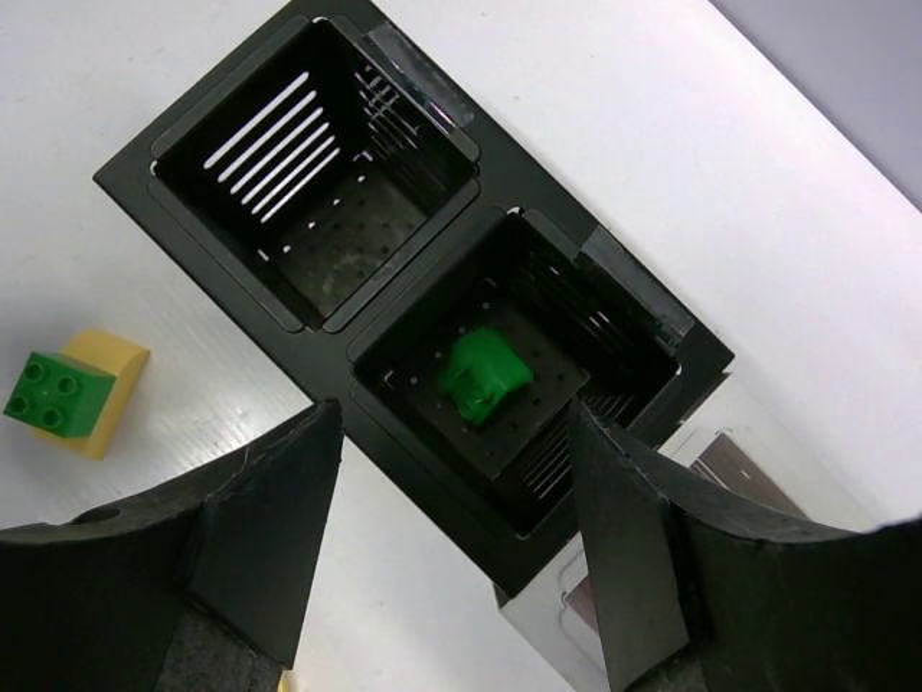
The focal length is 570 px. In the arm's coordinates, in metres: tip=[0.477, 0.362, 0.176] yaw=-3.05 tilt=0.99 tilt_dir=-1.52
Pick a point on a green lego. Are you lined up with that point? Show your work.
Green lego: pixel (481, 375)
Spot straight below the gripper: (450, 411)
Error right in the image ≈ 0.016 m
Error up in the image ≈ 0.018 m
Image right, in the arm's axes = (cos(yaw), sin(yaw)) = (cos(-3.05), sin(-3.05)) = (-0.996, -0.091)
Image up, in the arm's axes = (-sin(yaw), cos(yaw)) = (0.091, -0.996)
Move = error right × image right + error up × image up = 0.016 × (-0.996, -0.091) + 0.018 × (0.091, -0.996) = (-0.014, -0.019) m
Target = tip + move = (0.477, 0.362) + (-0.014, -0.019) = (0.463, 0.343) m
Distance to move = √((-0.014)² + (-0.019)²) = 0.024 m
Lined up (within 0.02 m)? 0.024 ≥ 0.02, so no
